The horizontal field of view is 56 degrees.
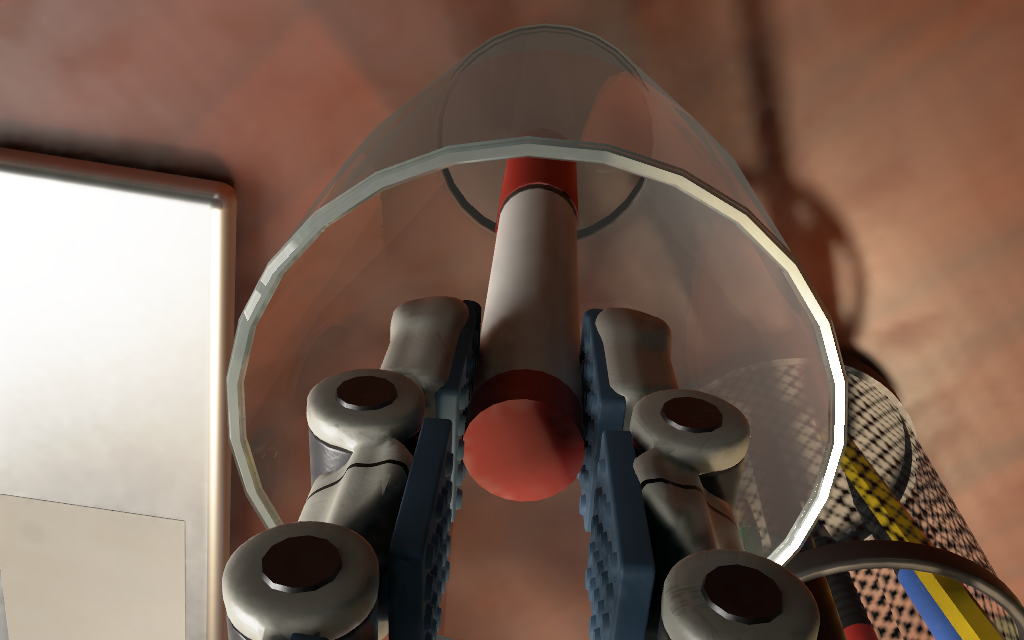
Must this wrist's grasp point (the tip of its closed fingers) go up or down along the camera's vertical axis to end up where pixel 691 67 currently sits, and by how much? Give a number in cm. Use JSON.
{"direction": "up", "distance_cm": 8.3}

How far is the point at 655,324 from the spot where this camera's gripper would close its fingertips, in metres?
0.03

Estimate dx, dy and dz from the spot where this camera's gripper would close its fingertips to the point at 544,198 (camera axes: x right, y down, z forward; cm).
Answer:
(0.5, -4.1, 6.3)

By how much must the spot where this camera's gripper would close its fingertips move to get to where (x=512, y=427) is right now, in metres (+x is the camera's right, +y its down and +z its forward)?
(-0.002, -0.001, -0.007)

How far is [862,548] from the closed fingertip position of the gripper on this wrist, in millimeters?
108

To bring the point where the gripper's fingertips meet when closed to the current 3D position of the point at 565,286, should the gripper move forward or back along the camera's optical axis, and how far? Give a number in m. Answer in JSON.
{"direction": "forward", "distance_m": 0.029}

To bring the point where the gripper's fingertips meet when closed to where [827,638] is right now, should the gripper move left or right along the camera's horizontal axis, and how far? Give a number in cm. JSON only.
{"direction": "right", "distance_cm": 6.3}

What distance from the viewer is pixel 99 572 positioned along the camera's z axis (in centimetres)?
32.6

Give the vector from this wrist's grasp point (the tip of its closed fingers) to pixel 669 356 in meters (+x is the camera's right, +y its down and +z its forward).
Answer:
(0.021, -0.010, 0.001)

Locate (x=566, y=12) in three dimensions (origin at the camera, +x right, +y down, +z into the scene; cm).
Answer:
(1.4, -8.0, 25.3)

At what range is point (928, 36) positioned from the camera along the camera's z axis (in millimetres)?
251

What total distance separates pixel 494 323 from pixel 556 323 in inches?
0.40

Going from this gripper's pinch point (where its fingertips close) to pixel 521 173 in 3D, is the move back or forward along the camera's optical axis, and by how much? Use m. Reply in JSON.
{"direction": "forward", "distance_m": 0.078}

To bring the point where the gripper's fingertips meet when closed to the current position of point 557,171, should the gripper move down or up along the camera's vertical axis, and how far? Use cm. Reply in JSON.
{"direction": "up", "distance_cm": 4.9}

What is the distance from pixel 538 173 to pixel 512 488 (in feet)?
0.31

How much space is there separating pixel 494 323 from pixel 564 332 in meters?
0.01

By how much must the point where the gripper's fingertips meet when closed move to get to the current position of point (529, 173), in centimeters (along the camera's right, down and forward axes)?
(0.2, -4.8, 7.6)

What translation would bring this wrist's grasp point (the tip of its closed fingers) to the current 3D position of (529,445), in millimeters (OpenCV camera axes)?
(0, 2, -5)

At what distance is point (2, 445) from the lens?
0.30 meters

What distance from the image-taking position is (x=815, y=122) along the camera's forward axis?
263 millimetres
